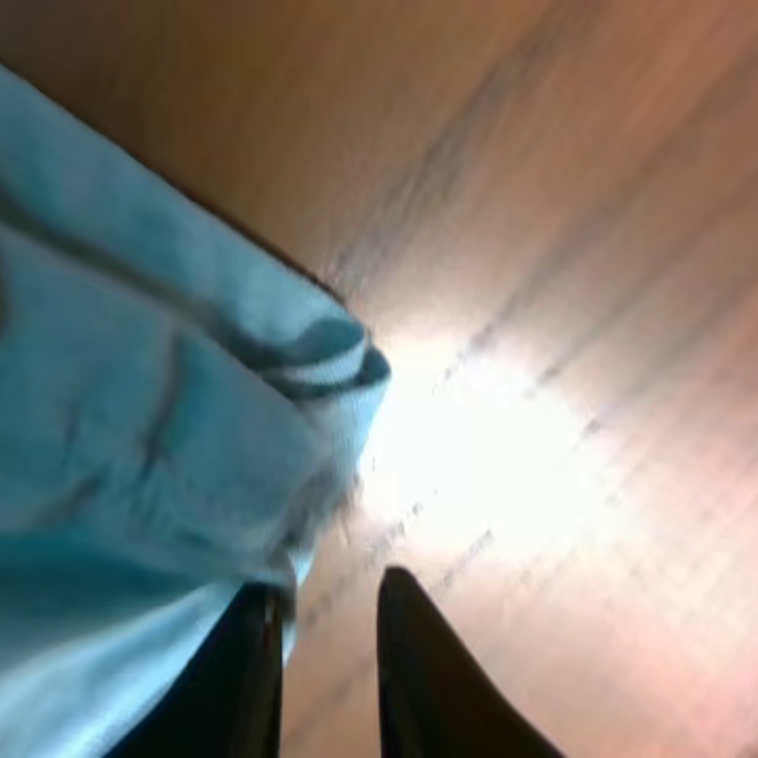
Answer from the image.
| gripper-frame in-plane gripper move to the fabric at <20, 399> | 3.9 cm left / 3.2 cm up |
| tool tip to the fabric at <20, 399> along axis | 0.7 cm |
